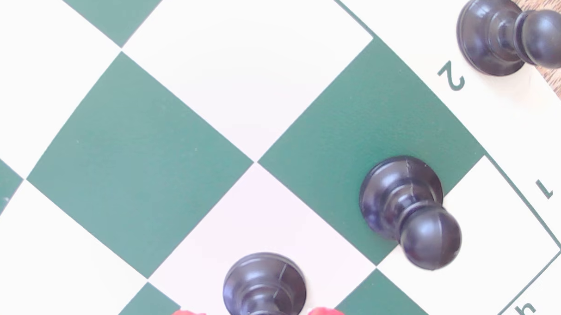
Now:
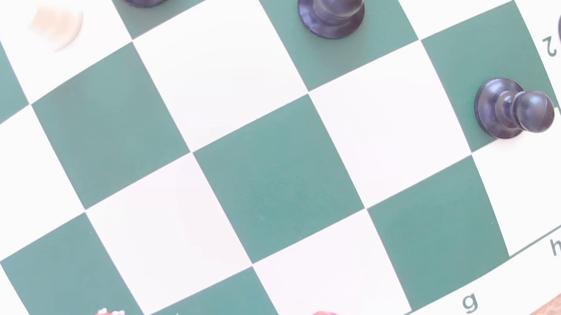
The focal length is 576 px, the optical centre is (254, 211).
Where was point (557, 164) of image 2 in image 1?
[502, 224]
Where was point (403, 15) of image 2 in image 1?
[222, 137]
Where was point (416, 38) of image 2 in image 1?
[251, 162]
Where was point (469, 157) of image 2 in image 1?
[375, 272]
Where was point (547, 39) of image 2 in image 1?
[445, 69]
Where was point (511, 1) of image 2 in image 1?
[373, 39]
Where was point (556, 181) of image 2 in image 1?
[506, 243]
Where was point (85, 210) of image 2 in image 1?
out of view
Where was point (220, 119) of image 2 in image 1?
out of view
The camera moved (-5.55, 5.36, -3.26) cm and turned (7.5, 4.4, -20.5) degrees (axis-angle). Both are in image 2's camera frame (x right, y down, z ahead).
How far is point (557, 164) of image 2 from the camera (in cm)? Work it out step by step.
Match in image 1: (502, 224)
Lens distortion: too large to triangulate
Depth by eye ≈ 16.0 cm
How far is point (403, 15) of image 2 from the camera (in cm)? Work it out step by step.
Match in image 1: (222, 137)
Lens distortion: too large to triangulate
Depth by eye ≈ 15.1 cm
